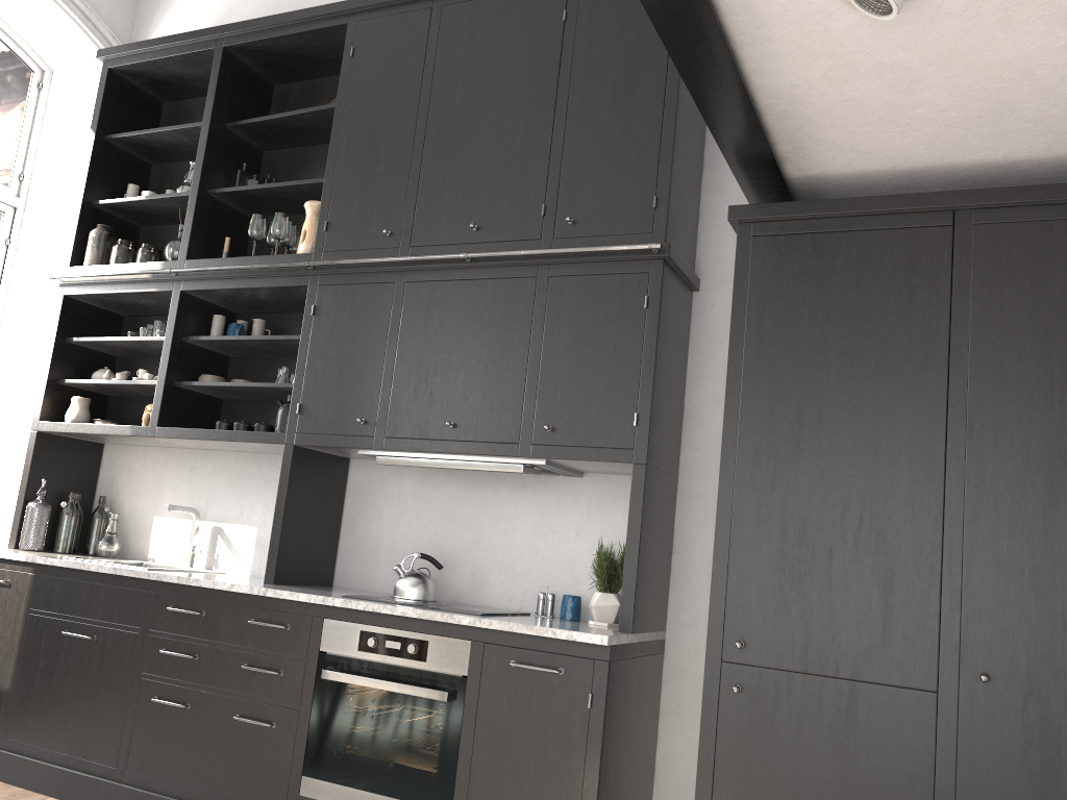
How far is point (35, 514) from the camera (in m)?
4.44
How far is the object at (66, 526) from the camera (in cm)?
457.0
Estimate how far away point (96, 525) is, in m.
4.66
